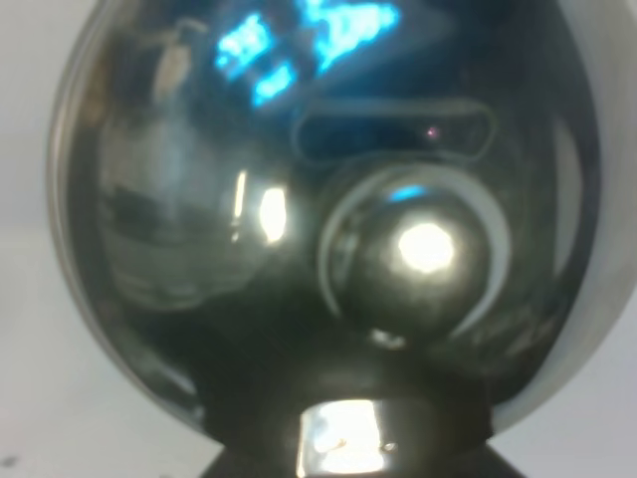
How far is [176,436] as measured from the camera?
33.1cm

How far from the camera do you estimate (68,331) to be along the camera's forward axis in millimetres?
253

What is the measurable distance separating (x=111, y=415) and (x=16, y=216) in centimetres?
12.0

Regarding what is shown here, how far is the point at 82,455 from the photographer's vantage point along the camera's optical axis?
0.944ft

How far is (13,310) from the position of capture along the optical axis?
0.23 meters

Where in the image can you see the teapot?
(318, 229)

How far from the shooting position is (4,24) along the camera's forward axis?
18.4cm

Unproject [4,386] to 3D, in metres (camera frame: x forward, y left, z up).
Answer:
(0.243, 0.125, -0.058)

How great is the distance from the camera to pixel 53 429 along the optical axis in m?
0.27

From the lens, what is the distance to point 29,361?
0.808 ft

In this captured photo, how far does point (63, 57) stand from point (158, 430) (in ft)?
0.65

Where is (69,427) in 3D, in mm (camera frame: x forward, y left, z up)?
(276, 113, -85)

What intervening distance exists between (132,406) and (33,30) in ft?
0.60

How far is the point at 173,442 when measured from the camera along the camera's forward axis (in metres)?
0.33
